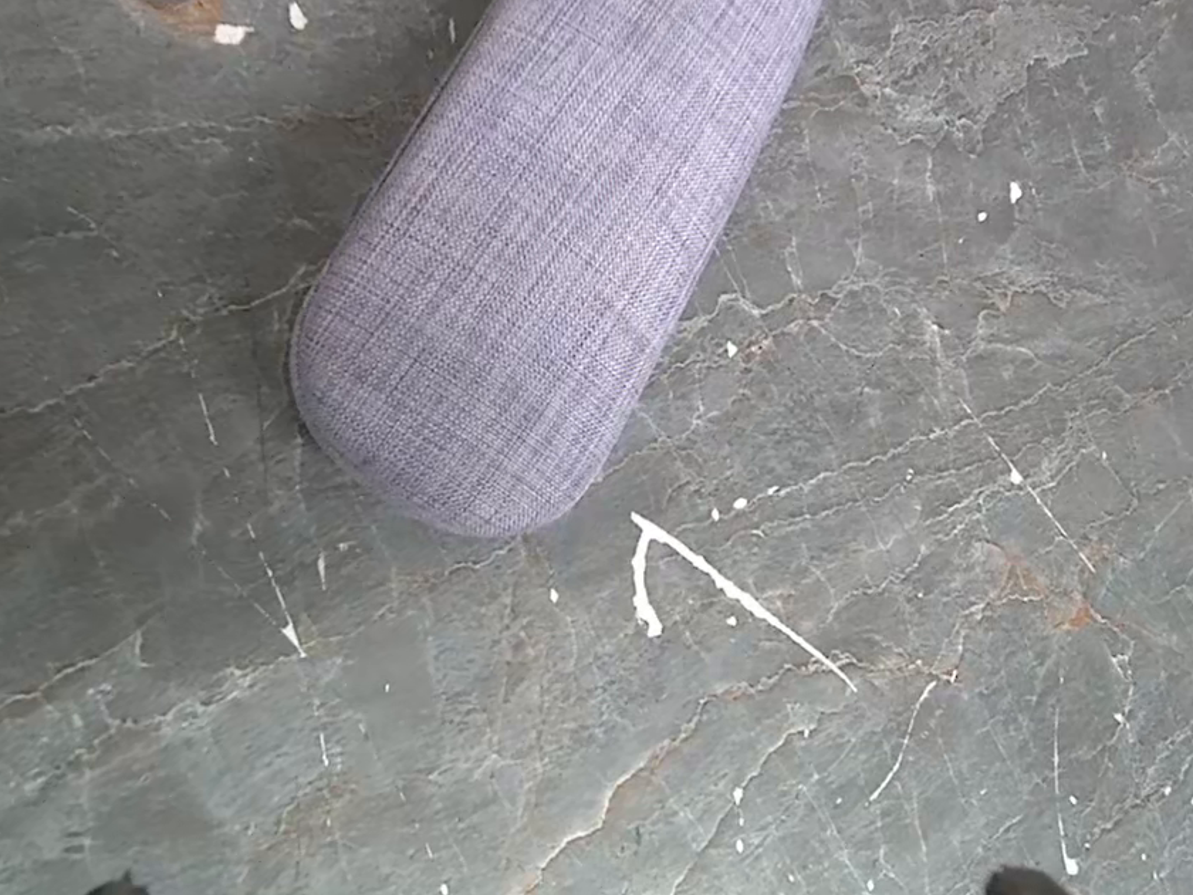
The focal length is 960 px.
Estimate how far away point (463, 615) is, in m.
0.191
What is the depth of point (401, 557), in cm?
18.8
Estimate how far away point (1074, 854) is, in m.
0.246
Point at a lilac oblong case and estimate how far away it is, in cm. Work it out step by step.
Position in the image: (510, 277)
Edge pixels: (438, 92), (710, 256)
Size in the image = √((710 - 438)² + (256 - 92)²) = 318 px
Physical size ≈ 5.9 cm
Depth = focal length · physical size / size in the image = 960 · 5.9 / 318 = 17.8 cm
